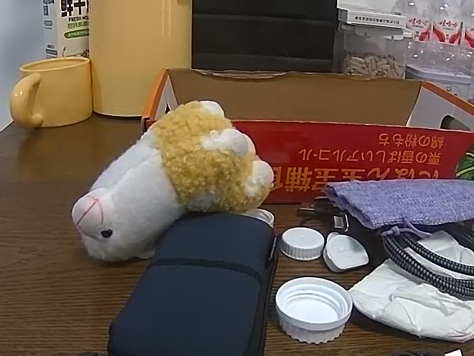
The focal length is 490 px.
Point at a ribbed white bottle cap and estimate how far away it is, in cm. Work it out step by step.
Pixel: (314, 306)
Edges: (275, 310), (352, 310)
Size in pixels = 352 - 275 = 77 px
True size ≈ 4.1 cm
Depth = focal length · true size / size in pixels = 490 · 4.1 / 77 = 26.1 cm
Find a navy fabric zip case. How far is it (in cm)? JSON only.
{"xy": [193, 303], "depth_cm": 23.7}
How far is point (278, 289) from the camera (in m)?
0.267
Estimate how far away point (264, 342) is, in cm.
23.4
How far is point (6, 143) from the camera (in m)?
0.518
